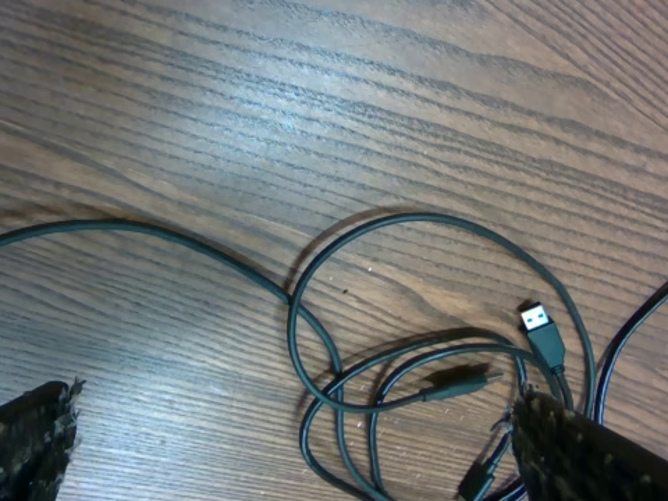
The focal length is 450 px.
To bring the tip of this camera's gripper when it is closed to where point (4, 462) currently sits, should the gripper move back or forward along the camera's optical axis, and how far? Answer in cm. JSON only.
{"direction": "back", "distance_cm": 2.5}

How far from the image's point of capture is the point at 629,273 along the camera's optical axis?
0.276 m

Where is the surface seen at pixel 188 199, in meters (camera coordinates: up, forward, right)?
(0.020, 0.177, -0.058)

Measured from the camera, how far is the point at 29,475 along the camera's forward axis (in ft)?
0.254

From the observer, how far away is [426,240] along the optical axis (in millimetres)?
221

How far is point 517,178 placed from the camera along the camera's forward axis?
0.229m

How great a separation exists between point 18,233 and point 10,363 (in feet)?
0.185

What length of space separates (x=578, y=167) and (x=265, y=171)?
6.42 inches

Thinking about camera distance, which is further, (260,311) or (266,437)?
(266,437)

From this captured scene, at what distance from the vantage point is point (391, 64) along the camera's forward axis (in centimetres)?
19.0

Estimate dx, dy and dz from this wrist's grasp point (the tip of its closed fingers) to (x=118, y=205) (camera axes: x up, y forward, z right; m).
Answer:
(0.052, 0.074, -0.075)

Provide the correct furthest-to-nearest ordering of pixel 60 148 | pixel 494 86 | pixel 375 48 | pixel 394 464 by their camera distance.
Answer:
pixel 394 464, pixel 494 86, pixel 375 48, pixel 60 148

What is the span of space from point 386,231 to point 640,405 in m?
0.241

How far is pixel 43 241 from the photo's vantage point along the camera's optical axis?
16.3 centimetres

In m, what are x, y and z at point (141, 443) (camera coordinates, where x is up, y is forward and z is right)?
(-0.089, 0.201, -0.089)

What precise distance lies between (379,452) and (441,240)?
0.124 metres

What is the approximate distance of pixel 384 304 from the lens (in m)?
0.224

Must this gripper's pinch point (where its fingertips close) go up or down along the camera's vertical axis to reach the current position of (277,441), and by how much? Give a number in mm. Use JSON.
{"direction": "down", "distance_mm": 63}

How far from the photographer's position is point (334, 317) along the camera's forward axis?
0.216m

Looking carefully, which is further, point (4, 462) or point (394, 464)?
point (394, 464)

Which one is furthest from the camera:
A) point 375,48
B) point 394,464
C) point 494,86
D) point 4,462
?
point 394,464

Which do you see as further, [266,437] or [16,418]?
[266,437]

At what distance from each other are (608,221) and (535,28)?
0.377 ft

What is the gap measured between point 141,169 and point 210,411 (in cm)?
11.6

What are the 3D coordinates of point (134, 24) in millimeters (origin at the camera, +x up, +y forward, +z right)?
(80, 154, -71)

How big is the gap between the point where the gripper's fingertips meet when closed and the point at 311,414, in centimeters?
13.7

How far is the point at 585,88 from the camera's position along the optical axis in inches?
8.94
